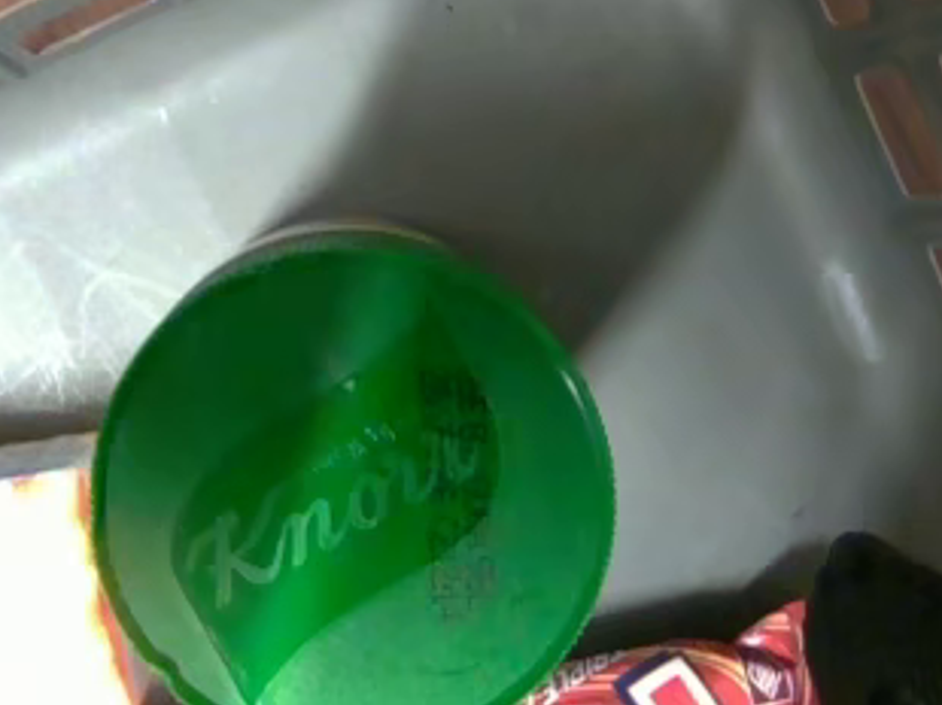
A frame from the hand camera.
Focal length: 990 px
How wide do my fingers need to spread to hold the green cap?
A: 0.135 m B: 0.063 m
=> B: 0.063 m
